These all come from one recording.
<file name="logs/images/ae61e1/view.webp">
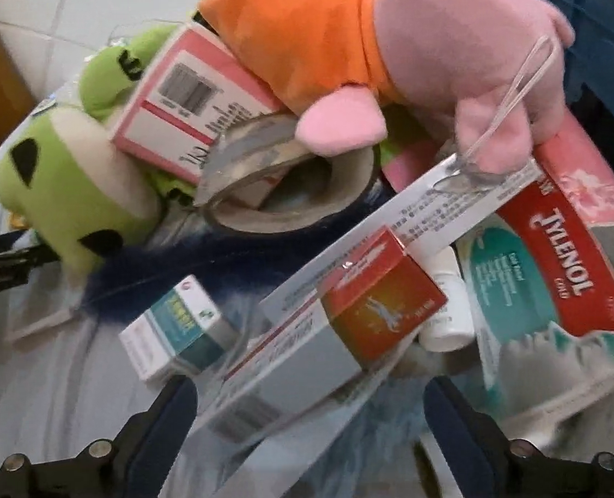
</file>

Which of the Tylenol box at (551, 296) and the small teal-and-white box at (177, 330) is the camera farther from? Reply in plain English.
Looking at the Tylenol box at (551, 296) and the small teal-and-white box at (177, 330), the one further back is the small teal-and-white box.

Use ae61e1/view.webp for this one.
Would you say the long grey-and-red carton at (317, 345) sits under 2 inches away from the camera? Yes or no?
No.

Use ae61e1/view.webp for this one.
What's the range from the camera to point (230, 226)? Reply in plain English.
The distance between the lens and point (230, 226) is 7.2 inches.

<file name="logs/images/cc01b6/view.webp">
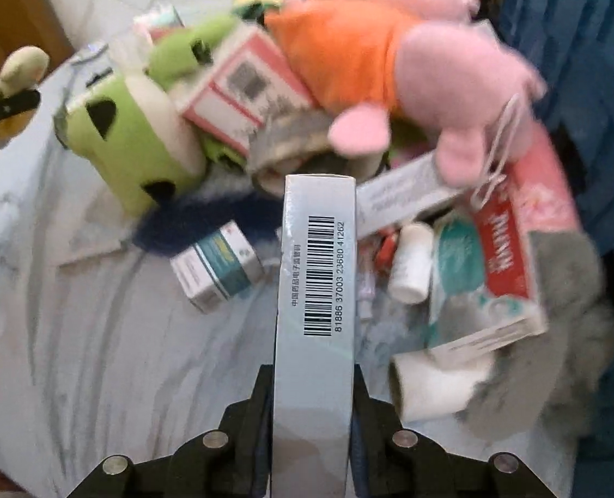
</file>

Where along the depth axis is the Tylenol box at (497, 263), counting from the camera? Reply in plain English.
The camera is separated from the Tylenol box at (497, 263) by 6.3 inches.

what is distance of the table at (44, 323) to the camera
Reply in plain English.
The scene depth at the table at (44, 323) is 9.7 inches.

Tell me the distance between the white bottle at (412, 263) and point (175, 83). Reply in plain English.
As the crow flies, the white bottle at (412, 263) to point (175, 83) is 9.0 inches.

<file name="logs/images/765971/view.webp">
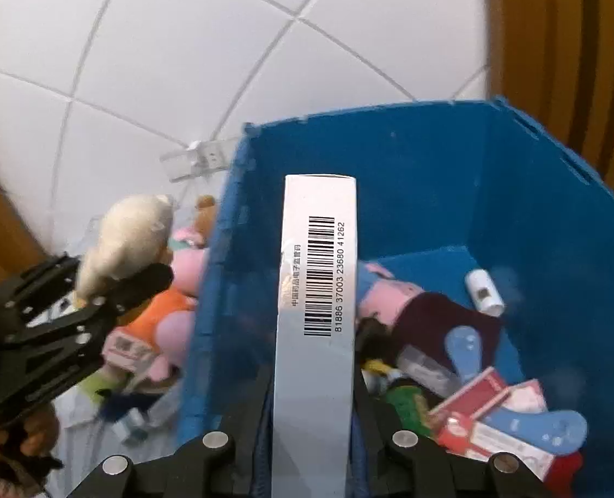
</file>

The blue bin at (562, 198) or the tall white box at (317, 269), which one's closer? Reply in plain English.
Comparing how far the tall white box at (317, 269) and the blue bin at (562, 198) are from the camera, the nearer is the tall white box.

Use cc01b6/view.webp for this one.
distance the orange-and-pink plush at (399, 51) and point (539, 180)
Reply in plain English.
Between the orange-and-pink plush at (399, 51) and point (539, 180), the distance is 5.0 inches.

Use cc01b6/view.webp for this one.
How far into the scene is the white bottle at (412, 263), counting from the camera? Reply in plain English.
The scene depth at the white bottle at (412, 263) is 8.1 inches.

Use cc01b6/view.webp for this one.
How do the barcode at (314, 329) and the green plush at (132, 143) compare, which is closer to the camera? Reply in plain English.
Of the barcode at (314, 329) and the green plush at (132, 143), the lower depth value goes to the barcode.

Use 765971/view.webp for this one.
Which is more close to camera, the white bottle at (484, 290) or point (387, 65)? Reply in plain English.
In the depth comparison of the white bottle at (484, 290) and point (387, 65), the closer one is the white bottle at (484, 290).

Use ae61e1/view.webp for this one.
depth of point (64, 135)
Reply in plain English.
The distance from the camera to point (64, 135) is 6.1 inches.

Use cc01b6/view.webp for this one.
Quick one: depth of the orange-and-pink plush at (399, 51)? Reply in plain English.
In camera coordinates, the orange-and-pink plush at (399, 51) has a depth of 6.3 inches.

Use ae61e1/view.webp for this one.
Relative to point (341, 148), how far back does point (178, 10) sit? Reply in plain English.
Seen from the camera, point (178, 10) lies further off than point (341, 148) by about 14.9 inches.

